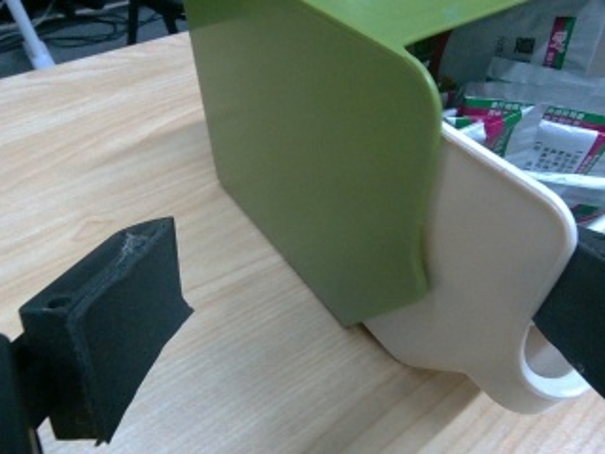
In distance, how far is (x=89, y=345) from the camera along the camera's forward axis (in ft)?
0.216

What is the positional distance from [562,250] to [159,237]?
0.255ft

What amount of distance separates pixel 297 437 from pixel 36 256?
0.520 feet

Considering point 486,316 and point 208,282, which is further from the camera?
point 208,282

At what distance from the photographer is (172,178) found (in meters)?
0.250

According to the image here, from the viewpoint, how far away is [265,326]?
18.7 cm

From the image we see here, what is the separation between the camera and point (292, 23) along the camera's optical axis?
11.4 cm

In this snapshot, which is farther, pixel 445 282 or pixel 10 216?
pixel 10 216

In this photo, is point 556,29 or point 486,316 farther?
point 556,29

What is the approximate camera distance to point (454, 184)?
0.273 ft

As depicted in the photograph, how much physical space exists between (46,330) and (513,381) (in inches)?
3.87

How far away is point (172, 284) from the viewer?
9.3 centimetres

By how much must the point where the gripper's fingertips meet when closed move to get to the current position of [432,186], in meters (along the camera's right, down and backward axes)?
(0.019, -0.018, 0.010)

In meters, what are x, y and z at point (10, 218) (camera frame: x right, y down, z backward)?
(-0.160, -0.005, -0.229)

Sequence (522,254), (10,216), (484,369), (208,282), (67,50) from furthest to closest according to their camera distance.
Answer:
(67,50)
(10,216)
(208,282)
(484,369)
(522,254)

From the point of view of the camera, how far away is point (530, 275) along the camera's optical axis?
0.078m

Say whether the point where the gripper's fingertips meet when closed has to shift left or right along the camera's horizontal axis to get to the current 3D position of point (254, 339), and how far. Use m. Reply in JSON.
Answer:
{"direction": "left", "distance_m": 0.035}

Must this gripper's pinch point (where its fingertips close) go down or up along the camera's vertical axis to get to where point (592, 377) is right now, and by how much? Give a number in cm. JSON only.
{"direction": "down", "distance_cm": 1.8}

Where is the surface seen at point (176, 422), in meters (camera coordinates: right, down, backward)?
(-0.049, 0.076, -0.160)

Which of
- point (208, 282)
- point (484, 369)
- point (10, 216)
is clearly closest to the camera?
point (484, 369)

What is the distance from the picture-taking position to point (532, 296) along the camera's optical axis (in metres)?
0.081

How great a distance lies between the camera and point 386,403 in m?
0.164

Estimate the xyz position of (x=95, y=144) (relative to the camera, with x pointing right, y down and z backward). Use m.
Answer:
(-0.134, -0.053, -0.271)

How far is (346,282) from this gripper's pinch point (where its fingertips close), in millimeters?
49

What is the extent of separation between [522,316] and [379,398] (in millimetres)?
96

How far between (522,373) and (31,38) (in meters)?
1.824

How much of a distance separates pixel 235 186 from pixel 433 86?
0.152m
